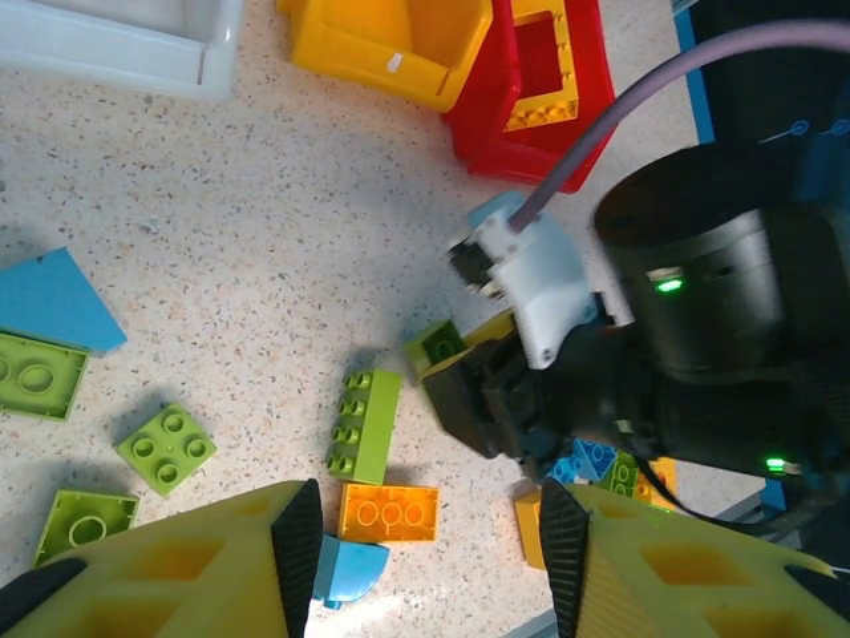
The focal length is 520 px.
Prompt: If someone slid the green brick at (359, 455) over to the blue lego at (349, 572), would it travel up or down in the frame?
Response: down

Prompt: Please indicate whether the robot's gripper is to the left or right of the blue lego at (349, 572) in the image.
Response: right

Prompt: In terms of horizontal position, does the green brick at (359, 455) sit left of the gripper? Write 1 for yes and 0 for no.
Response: 1

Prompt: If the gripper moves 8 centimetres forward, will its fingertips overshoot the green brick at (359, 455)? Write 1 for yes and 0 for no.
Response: 0

